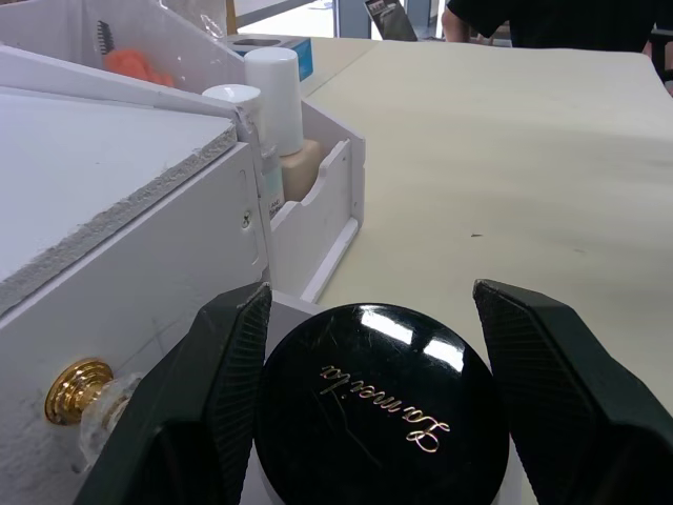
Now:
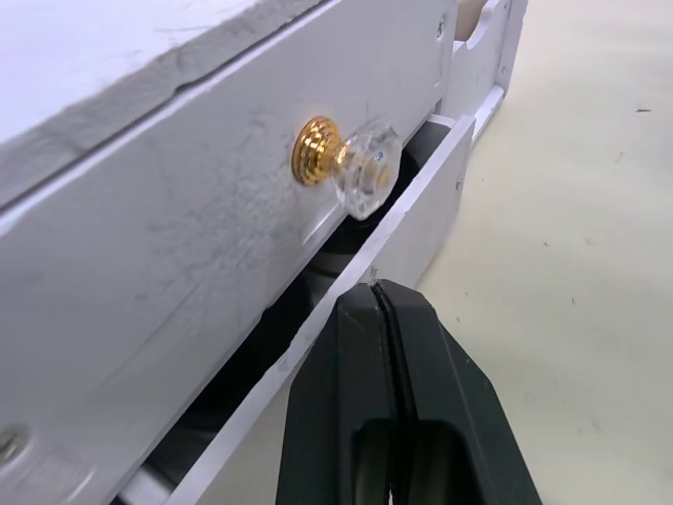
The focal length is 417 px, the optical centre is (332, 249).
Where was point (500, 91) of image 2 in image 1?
[354, 223]
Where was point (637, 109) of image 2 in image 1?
[472, 234]
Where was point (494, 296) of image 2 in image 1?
hidden
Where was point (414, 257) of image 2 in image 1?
hidden
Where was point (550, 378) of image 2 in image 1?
out of view
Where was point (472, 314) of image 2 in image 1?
hidden
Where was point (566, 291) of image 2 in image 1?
hidden
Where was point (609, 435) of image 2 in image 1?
out of view
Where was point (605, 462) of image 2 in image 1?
out of view
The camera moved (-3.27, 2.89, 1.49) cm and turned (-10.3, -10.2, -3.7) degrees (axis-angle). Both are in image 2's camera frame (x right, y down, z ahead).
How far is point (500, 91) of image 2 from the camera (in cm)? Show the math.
Match in image 1: (354, 223)
Lens distortion: small
Corrected for the turn = (354, 223) rotated by (10.3, 10.2, 3.7) degrees = (436, 148)
Disparity in x = 436 − 500 = -64 px
Pixels from centre = 436 − 332 = 104 px
Depth = (focal length × move right − pixels from centre × move ahead) / disparity = (417 × (-3.27) − 104 × 1.49) / (-64) = (-1363.59 − 154.96) / (-64) = -1518.55 / (-64) = 23.7 cm
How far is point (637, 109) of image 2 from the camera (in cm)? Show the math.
Match in image 1: (472, 234)
Lens distortion: too large to triangulate
Depth by eye ≈ 22.6 cm
